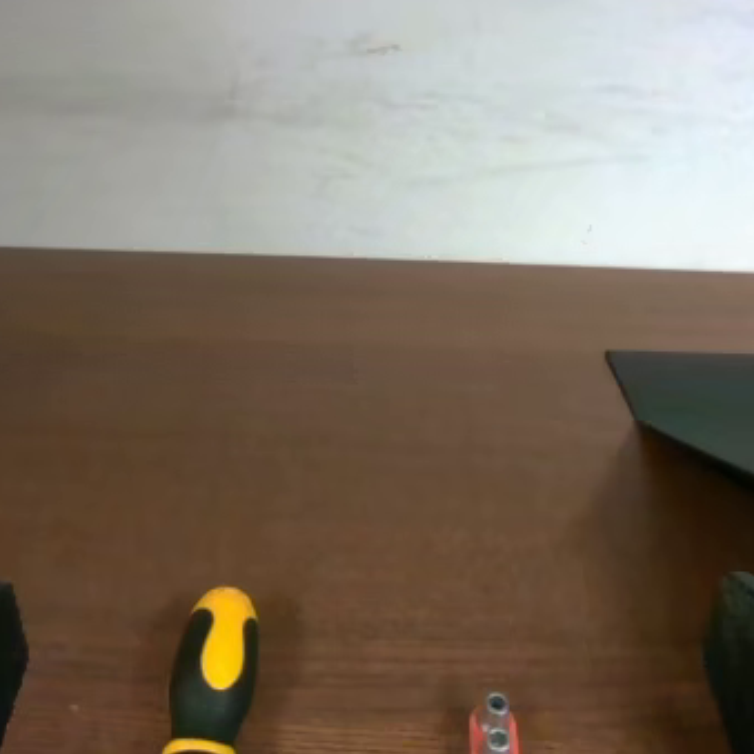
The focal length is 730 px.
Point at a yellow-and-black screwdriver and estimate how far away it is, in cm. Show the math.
Location: (216, 659)
Edges: (174, 669), (253, 679)
Span in the image = √((253 − 174)² + (679 − 669)²) = 80 px
Actual span ≈ 2.7 cm
Distance from the camera = focal length × actual span ÷ span in the image = 730 × 2.7 ÷ 80 = 24.6 cm
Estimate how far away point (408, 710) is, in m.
0.267
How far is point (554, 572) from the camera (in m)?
0.326
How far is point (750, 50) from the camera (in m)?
0.531
